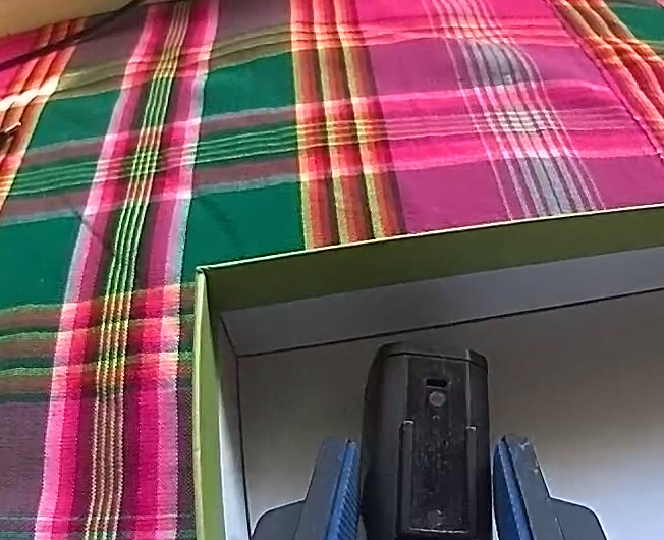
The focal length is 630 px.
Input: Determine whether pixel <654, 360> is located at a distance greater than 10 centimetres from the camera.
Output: Yes
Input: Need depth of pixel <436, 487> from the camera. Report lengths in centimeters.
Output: ~11 centimetres
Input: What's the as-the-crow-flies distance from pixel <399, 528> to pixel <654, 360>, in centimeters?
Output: ~9 centimetres
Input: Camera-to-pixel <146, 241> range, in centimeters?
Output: ~19 centimetres
